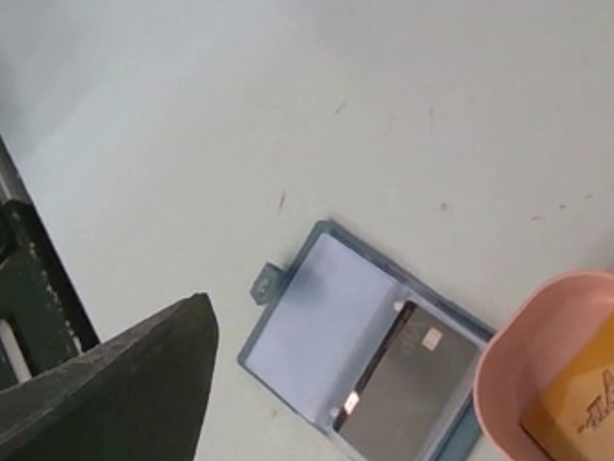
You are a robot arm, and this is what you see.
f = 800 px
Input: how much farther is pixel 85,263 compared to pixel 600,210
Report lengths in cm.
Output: 20.7 centimetres.
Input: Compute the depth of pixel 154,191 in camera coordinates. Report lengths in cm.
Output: 59.5 centimetres.
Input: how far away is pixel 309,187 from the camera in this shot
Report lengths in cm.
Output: 51.9 centimetres.
